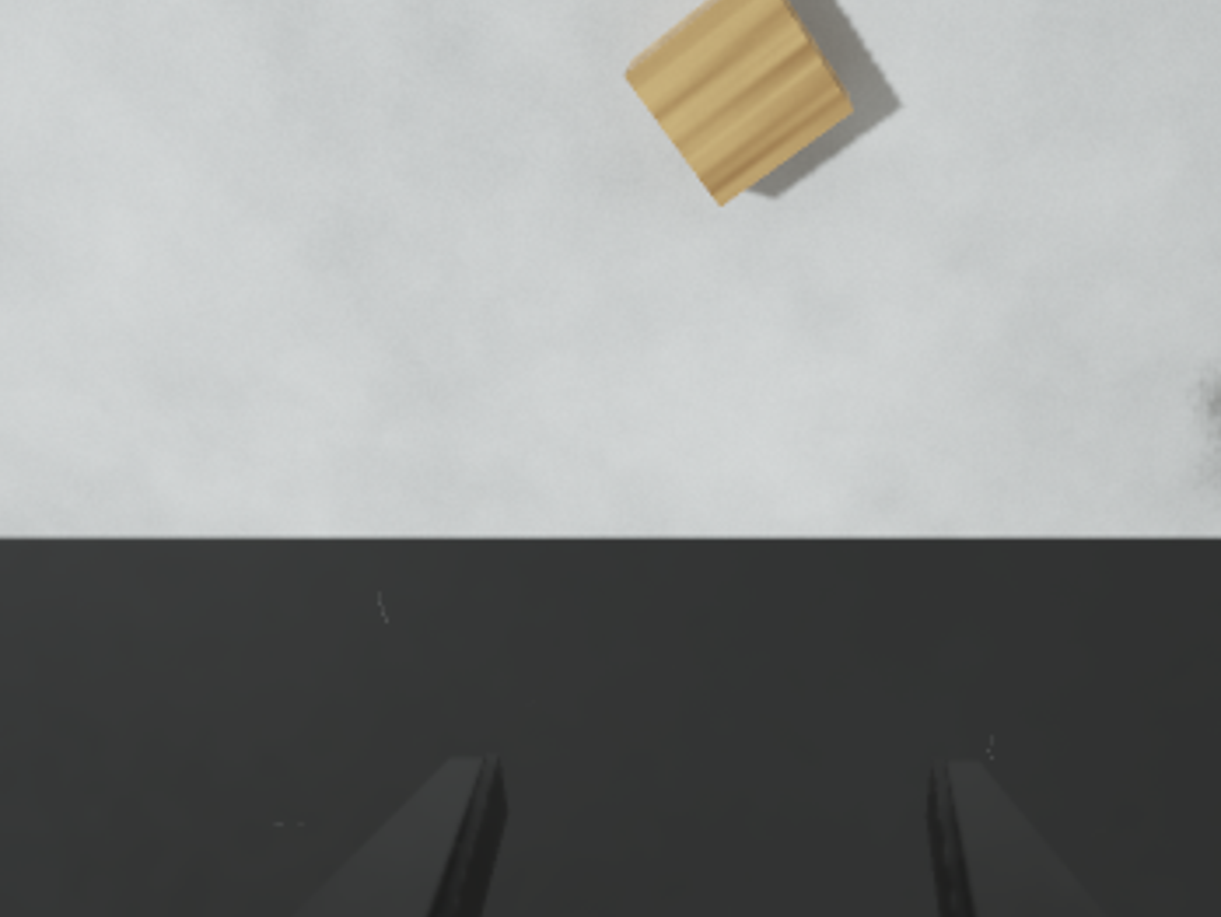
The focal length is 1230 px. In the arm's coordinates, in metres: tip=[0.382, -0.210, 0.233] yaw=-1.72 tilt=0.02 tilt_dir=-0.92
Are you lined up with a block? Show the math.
Block: at (739, 85)
Spot straight below the gripper: (740, 227)
Offset right in the image: about 0.001 m
Offset up in the image: about 0.032 m
Image right, in the arm's axes = (cos(yaw), sin(yaw)) = (cos(-1.72), sin(-1.72)) = (-0.149, -0.989)
Image up, in the arm's axes = (-sin(yaw), cos(yaw)) = (0.989, -0.149)
Move = offset right * image right + offset up * image up = 0.001 * (-0.149, -0.989) + 0.032 * (0.989, -0.149) = (0.031, -0.006) m
New position = tip + move = (0.382, -0.210) + (0.031, -0.006) = (0.413, -0.216) m
Distance to move = sqrt(0.031^2 + (-0.006)^2) = 0.032 m
Lined up (within 0.02 m)? 0.032 >= 0.02, so no
